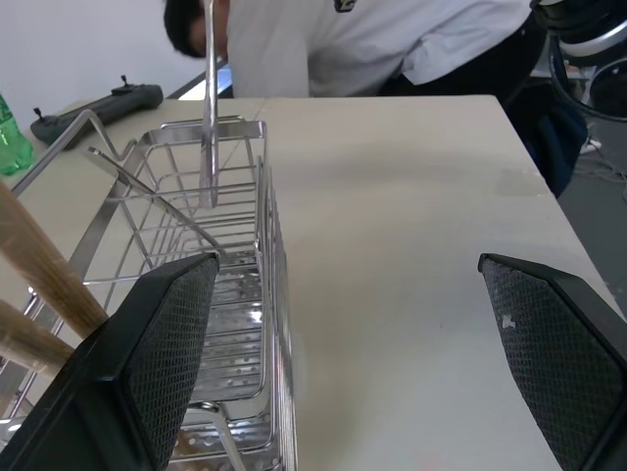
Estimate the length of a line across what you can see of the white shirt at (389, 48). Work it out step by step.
True size ≈ 50.6 cm
Edges: (227, 48), (489, 48)
Apparent size = 489 - 227 = 262 px
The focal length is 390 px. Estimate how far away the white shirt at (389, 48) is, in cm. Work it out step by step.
Depth = focal length * true size / apparent size = 390 * 50.6 / 262 = 75.3 cm
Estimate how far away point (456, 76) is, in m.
0.77
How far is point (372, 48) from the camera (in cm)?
74.1
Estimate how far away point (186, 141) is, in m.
0.25
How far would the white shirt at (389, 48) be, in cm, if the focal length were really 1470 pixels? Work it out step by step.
Depth = focal length * true size / apparent size = 1470 * 50.6 / 262 = 283.9 cm
